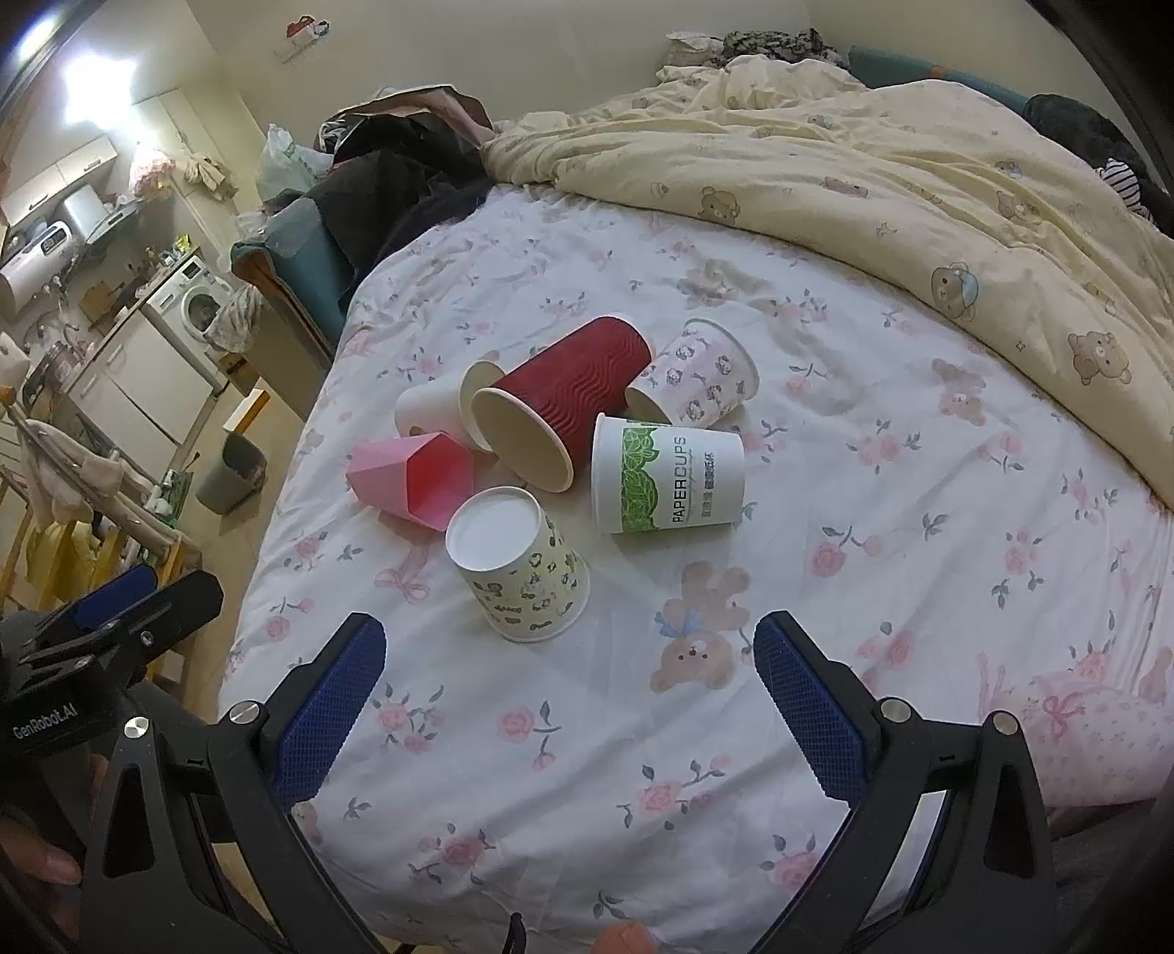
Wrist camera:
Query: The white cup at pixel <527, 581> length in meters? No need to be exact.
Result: 0.09 m
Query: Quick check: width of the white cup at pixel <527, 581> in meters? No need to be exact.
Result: 0.06 m
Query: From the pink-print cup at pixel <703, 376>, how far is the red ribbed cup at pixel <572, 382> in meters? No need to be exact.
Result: 0.08 m
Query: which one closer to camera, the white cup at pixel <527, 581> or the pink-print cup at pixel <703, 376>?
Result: The white cup
